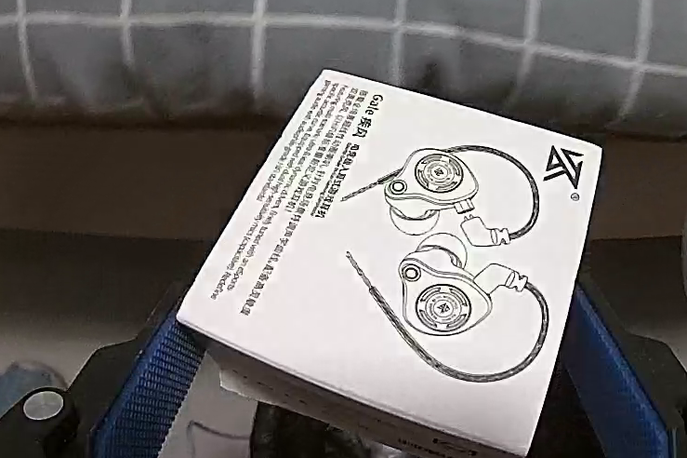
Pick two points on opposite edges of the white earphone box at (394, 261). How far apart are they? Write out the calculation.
Actual span ≈ 6.8 cm
Edges: (237, 208), (566, 319)
Span in the image = sqrt((566 - 237)^2 + (319 - 208)^2) = 347 px
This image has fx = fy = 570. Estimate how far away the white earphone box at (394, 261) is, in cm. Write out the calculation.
Distance from the camera = focal length * actual span / span in the image = 570 * 6.8 / 347 = 11.2 cm
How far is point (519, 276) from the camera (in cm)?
10.3
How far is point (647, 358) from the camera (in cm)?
8.3
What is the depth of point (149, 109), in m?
0.208
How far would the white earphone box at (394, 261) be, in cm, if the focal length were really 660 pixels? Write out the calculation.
Distance from the camera = focal length * actual span / span in the image = 660 * 6.8 / 347 = 12.9 cm
